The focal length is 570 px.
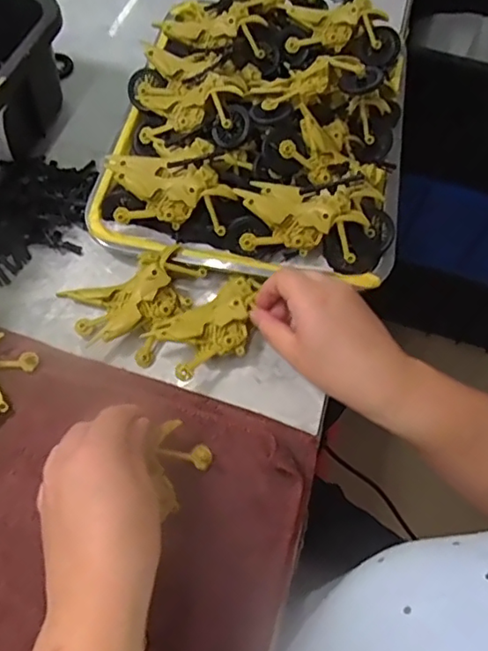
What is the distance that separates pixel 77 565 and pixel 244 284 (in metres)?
0.244

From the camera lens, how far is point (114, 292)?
46.0 centimetres

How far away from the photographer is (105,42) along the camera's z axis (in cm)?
63.1

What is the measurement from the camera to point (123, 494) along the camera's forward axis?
0.304 m

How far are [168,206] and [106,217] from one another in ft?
0.186

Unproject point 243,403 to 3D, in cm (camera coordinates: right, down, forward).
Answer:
(0.0, 5.9, 42.9)

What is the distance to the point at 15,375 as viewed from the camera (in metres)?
0.416

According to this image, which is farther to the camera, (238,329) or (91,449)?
(238,329)

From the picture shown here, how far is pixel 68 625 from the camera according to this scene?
265mm

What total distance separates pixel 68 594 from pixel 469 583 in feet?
0.621

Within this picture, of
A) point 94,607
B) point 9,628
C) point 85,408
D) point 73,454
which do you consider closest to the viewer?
point 94,607

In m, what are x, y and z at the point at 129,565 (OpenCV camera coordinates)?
(-0.057, 0.120, 0.286)

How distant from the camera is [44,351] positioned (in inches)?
17.04

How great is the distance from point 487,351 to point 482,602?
1289 millimetres

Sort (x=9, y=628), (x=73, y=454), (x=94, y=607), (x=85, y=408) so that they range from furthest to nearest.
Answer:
(x=85, y=408) > (x=9, y=628) > (x=73, y=454) > (x=94, y=607)

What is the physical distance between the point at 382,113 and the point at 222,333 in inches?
10.41

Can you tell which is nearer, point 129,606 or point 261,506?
point 129,606

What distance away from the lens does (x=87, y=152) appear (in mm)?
540

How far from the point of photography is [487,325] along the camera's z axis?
1.398 m

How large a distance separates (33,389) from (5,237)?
0.139 metres

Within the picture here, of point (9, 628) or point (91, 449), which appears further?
point (9, 628)

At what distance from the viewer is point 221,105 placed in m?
0.489

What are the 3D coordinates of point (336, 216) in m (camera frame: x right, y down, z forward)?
(0.072, -0.085, 0.442)
